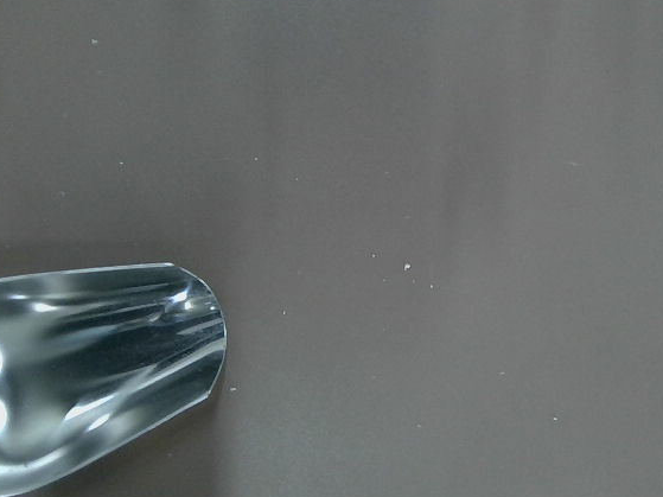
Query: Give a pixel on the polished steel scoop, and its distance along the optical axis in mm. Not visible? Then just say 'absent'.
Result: (85, 373), 280 mm
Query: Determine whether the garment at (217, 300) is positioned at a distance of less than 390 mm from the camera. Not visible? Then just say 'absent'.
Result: absent
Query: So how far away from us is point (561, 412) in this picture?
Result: From the viewpoint of this photo, point (561, 412) is 312 mm away.
